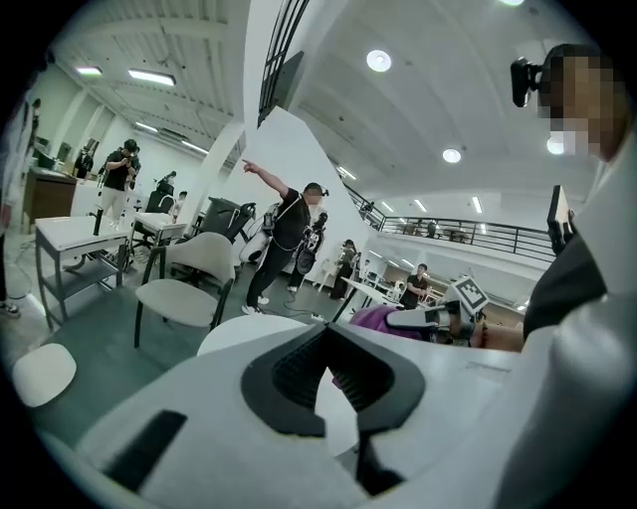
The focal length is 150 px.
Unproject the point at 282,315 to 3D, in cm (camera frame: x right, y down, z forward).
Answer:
(-53.1, 81.7, 177.2)

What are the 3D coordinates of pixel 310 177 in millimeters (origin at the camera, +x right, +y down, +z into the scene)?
(-328, -1706, 3255)

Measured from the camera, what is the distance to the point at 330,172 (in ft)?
11.377

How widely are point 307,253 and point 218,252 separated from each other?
1815 mm

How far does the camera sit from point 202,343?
0.282 meters

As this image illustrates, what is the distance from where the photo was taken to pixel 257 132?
2.603 m

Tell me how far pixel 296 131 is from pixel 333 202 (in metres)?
1.936

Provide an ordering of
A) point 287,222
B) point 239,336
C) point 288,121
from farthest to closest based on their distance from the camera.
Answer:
point 288,121 > point 287,222 > point 239,336

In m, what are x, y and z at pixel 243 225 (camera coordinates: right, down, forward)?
(-0.825, -0.266, 1.414)

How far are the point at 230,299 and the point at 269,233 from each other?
3.043 ft

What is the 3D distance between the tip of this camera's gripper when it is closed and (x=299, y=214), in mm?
1549

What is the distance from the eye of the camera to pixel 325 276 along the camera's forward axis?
3.590 meters

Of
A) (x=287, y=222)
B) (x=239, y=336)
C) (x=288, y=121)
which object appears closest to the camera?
(x=239, y=336)

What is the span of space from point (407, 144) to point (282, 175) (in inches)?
188.54

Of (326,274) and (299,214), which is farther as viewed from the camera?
(326,274)

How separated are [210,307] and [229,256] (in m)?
0.335

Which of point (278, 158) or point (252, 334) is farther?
point (278, 158)

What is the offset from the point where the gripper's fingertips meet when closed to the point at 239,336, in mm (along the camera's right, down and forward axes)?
(-262, 203, 270)

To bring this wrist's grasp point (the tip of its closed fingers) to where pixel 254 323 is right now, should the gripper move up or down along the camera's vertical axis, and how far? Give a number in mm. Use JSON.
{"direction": "down", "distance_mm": 200}

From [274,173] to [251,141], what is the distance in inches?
34.97

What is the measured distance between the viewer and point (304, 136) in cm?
301.6

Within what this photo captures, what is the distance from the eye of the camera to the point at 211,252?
2.803ft

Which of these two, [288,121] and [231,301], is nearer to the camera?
[231,301]

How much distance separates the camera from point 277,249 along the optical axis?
1.521m

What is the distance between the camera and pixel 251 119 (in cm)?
195.6

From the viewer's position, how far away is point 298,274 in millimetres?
2806
